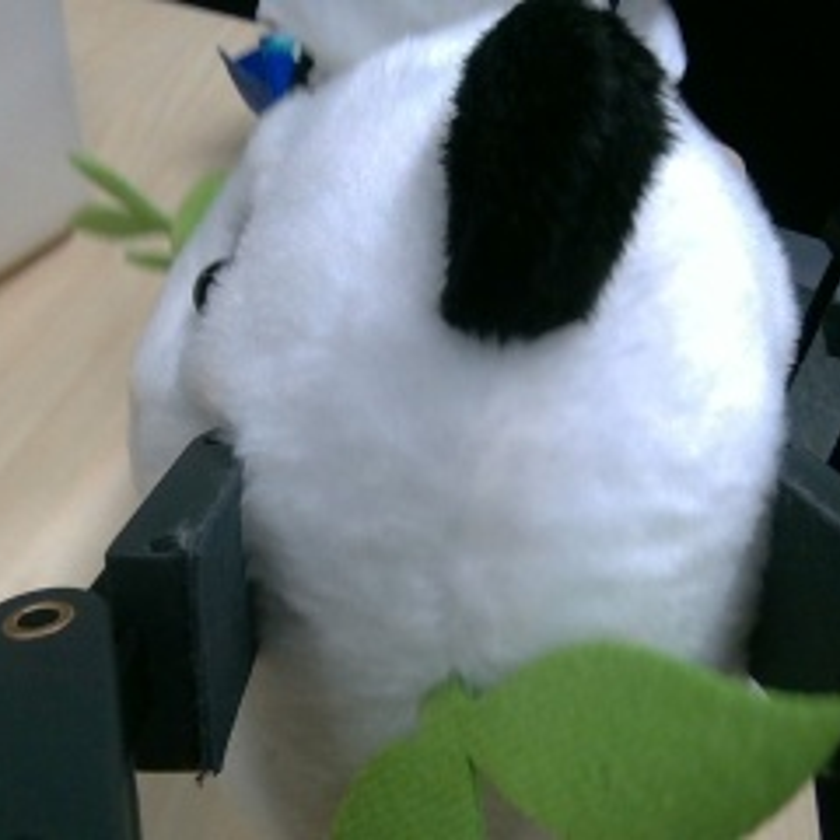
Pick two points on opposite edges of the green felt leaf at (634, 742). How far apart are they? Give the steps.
Actual size ≈ 3.5 cm
Edge pixels: (463, 742), (838, 742)
Size in the image = 838 - 463 = 375 px
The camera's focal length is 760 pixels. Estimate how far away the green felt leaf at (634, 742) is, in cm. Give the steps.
Depth = focal length · actual size / size in the image = 760 · 3.5 / 375 = 7.1 cm
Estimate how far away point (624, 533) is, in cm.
7.8
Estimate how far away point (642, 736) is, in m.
0.071
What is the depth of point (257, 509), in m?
0.090
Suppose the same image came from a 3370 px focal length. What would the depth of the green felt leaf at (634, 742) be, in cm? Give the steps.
Depth = focal length · actual size / size in the image = 3370 · 3.5 / 375 = 31.5 cm
